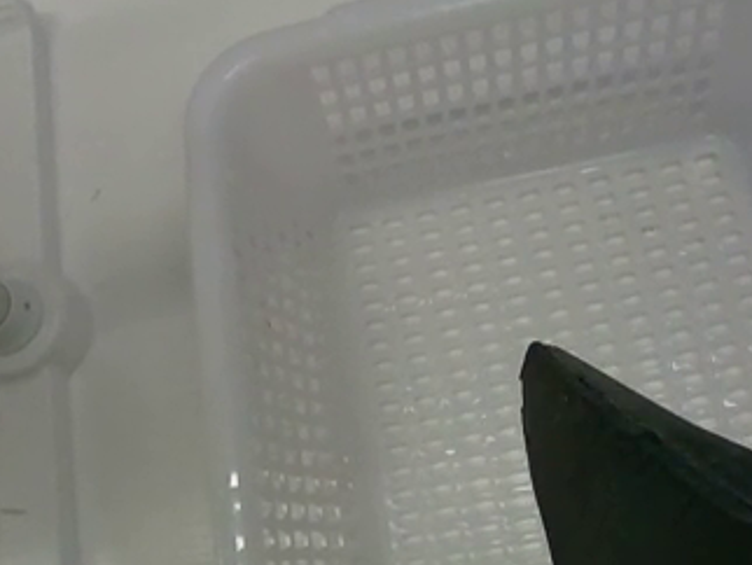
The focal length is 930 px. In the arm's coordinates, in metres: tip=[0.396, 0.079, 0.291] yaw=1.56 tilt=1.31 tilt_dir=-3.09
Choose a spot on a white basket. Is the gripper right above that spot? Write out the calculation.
White basket: at (692, 155)
Spot straight below the gripper: (417, 553)
Gap right in the picture ~ 0.135 m
Gap up in the picture ~ 0.164 m
Picture right, in the arm's axes = (cos(yaw), sin(yaw)) = (cos(1.56), sin(1.56)) = (0.011, 1.000)
Picture up, in the arm's axes = (-sin(yaw), cos(yaw)) = (-1.000, 0.011)
Move = gap right * picture right + gap up * picture up = 0.135 * (0.011, 1.000) + 0.164 * (-1.000, 0.011) = (-0.163, 0.137) m
New position = tip + move = (0.396, 0.079) + (-0.163, 0.137) = (0.233, 0.216) m
Distance to move = sqrt((-0.163)**2 + 0.137**2) = 0.213 m
Lined up (within 0.02 m)? 0.213 >= 0.02, so no
